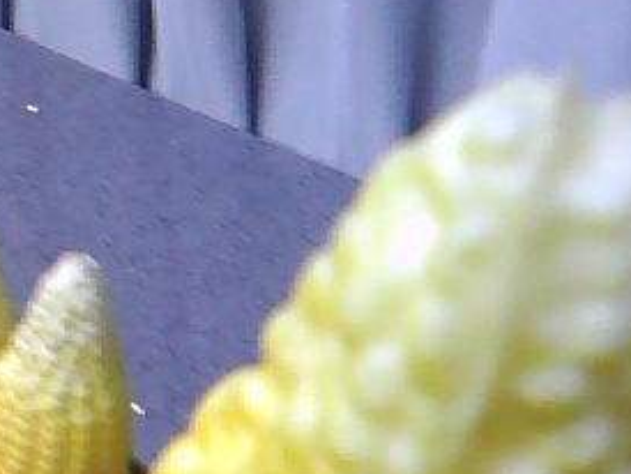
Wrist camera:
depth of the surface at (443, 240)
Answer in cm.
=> 6.9 cm
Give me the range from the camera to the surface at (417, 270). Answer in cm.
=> 6.9 cm
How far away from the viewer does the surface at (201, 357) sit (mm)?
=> 572 mm
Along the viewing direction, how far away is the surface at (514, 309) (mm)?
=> 67 mm
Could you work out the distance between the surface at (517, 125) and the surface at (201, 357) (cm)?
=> 50.7 cm
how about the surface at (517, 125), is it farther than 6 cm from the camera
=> yes
